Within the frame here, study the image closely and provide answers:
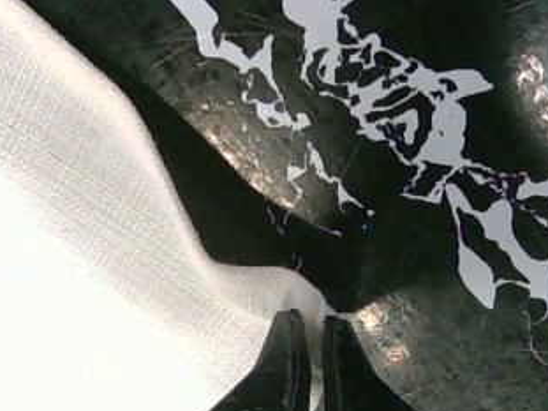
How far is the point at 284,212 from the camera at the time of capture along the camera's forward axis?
0.15 metres

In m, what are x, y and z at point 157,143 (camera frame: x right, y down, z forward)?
(-0.024, -0.013, 0.147)

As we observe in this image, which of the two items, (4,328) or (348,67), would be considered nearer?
(348,67)

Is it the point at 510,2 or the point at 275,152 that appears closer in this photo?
the point at 510,2

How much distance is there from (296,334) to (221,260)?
31 millimetres

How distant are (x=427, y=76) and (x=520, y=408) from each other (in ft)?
0.27

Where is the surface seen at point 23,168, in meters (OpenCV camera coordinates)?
(-0.054, -0.008, 0.154)

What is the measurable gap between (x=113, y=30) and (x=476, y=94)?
72mm

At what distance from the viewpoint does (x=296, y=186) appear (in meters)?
0.15

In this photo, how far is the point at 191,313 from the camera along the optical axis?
0.531 ft

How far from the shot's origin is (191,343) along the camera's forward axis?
165 millimetres

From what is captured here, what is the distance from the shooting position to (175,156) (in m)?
0.15

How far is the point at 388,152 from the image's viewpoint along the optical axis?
13.8 centimetres

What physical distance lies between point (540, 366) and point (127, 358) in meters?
0.10

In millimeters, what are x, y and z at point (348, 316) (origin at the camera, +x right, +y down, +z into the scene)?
(17, 25, 156)

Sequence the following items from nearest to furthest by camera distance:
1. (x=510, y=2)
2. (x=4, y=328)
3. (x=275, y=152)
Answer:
(x=510, y=2) → (x=275, y=152) → (x=4, y=328)

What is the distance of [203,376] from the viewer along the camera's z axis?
169mm

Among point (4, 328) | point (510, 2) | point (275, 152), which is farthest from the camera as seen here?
point (4, 328)

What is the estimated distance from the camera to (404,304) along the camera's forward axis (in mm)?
152

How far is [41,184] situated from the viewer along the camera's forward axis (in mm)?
155

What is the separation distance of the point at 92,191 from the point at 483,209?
0.08 m

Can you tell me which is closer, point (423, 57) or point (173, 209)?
point (423, 57)
